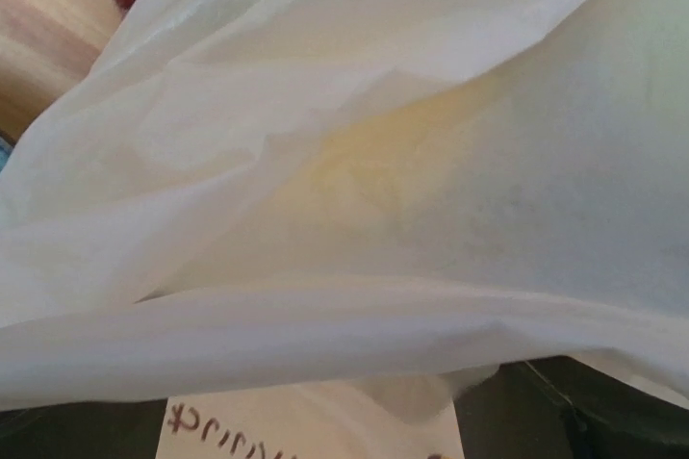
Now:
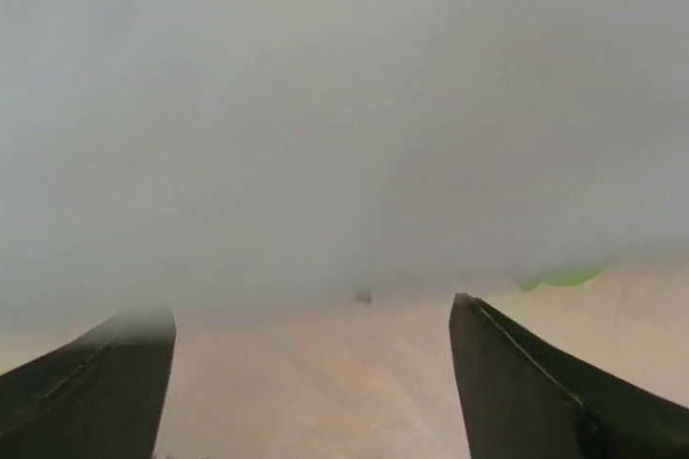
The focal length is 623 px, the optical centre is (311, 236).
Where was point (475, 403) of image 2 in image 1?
on the gripper
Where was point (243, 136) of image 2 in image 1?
hidden
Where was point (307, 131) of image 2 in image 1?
hidden
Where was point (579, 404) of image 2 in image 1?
on the gripper
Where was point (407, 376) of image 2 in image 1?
out of view
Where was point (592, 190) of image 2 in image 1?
out of view
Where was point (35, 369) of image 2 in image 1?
on the gripper
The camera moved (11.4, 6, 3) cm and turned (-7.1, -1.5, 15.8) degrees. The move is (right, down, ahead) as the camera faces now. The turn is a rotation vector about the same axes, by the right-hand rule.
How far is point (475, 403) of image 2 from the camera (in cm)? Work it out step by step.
Match in image 1: it moves with the camera, so can't triangulate
Estimated depth ≈ 12.6 cm
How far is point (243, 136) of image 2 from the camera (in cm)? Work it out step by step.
Match in image 1: hidden, so can't triangulate
Estimated depth ≈ 23.0 cm
